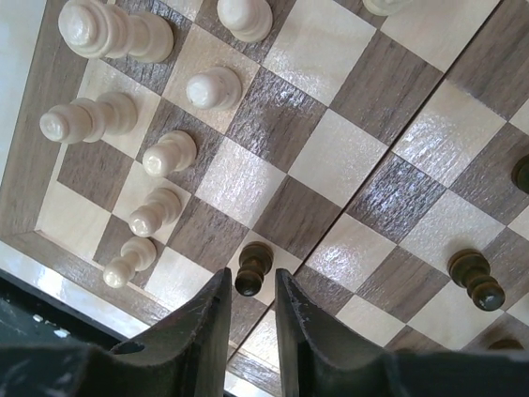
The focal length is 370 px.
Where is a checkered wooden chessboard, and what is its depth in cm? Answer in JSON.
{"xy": [376, 135], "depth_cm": 14.1}
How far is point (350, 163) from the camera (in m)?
0.147
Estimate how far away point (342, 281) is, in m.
0.169
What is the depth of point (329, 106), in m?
0.140
